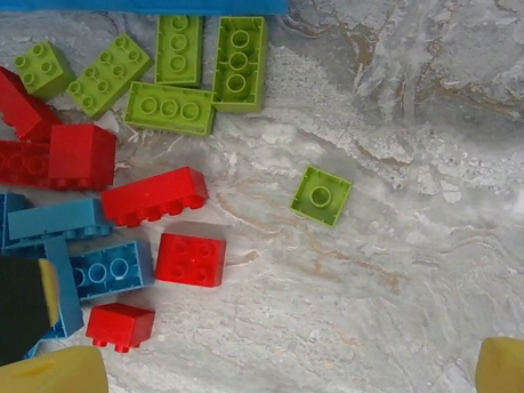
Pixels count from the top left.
Q1. If columns are counted from the image's right edge, is the yellow-green lego near (178,56)'s column number minus the green square brick near (45,69)'s positive or negative?
1) positive
2) negative
A1. 2

Q2. To push the green square brick near (45,69) away from the yellow-green lego near (178,56), should I put my hand on the left or right side of the green square brick near (45,69), as seen from the camera?
1) right
2) left
A2. 1

